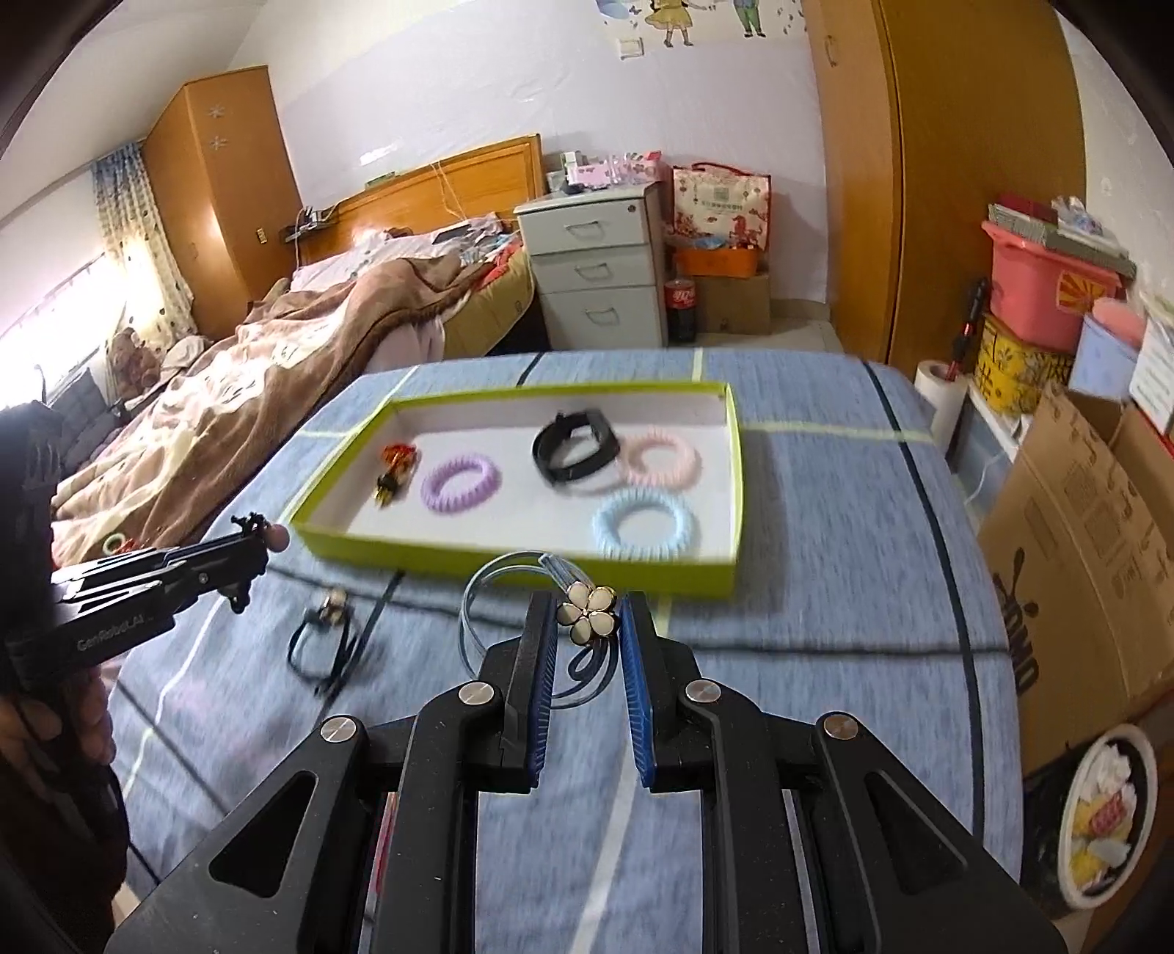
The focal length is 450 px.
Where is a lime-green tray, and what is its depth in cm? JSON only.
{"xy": [698, 577], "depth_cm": 19.5}
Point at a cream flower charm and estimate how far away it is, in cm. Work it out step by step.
Location: (588, 614)
Edges: (582, 645), (593, 587)
Size in pixels = sqrt((593 - 582)^2 + (645 - 587)^2) = 59 px
Real size: about 1.6 cm
Distance from the camera = focal length * real size / size in pixels = 450 * 1.6 / 59 = 12.2 cm
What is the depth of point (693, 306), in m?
1.431
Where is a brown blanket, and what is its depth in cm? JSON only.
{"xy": [221, 419], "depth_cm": 65.8}
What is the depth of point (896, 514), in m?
0.215
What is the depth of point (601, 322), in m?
1.380
